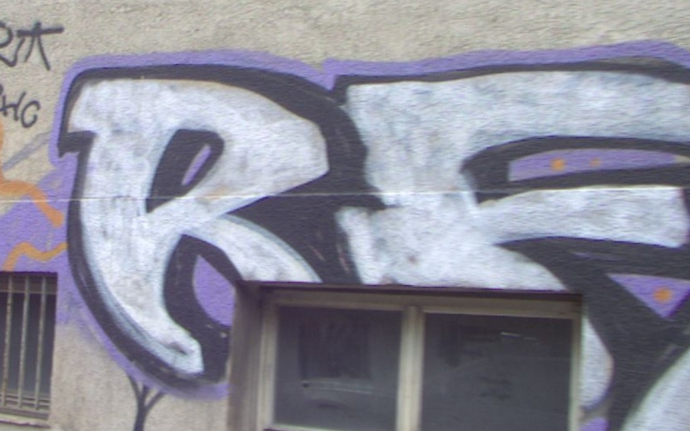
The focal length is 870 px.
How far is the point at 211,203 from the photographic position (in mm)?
4136

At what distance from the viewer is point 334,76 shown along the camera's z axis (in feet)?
13.3

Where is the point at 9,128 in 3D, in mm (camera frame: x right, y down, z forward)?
(-1867, -483, 4635)

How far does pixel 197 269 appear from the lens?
4.05 m

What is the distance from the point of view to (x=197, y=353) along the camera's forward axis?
13.2 feet

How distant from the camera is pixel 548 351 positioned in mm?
3891

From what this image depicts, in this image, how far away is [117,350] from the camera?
4.15 m

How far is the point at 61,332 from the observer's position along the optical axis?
4294 mm

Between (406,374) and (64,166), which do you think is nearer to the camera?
(406,374)

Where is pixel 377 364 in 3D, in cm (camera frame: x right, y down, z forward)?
(14, 66, 408)

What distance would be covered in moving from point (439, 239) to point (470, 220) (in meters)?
0.14

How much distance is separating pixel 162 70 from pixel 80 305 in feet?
4.02

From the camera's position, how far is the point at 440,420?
12.9ft

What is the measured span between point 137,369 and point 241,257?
2.50 feet

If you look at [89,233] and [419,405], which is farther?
[89,233]

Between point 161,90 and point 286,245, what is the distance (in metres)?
1.05

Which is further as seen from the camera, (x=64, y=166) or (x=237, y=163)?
(x=64, y=166)

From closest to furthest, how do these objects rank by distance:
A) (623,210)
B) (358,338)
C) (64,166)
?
1. (623,210)
2. (358,338)
3. (64,166)

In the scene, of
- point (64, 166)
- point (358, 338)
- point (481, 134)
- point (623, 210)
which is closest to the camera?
point (623, 210)

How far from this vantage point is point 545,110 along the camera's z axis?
12.2ft

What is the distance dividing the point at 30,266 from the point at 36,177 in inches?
18.7

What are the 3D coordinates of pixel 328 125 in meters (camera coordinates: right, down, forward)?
(-0.09, -0.39, 4.04)

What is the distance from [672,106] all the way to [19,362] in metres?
3.45
